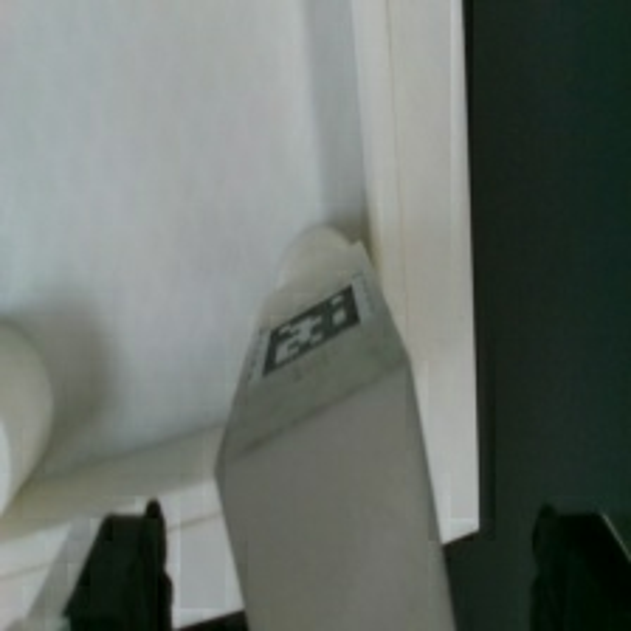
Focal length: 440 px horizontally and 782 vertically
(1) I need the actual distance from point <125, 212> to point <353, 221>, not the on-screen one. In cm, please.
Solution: About 7.7 centimetres.
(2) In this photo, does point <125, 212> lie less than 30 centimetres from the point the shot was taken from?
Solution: Yes.
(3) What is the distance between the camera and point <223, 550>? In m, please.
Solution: About 0.142 metres.
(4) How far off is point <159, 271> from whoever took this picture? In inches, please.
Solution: About 6.1 inches.
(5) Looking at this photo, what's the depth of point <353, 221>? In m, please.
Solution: About 0.155 metres.
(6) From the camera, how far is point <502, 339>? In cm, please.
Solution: About 16.9 centimetres.
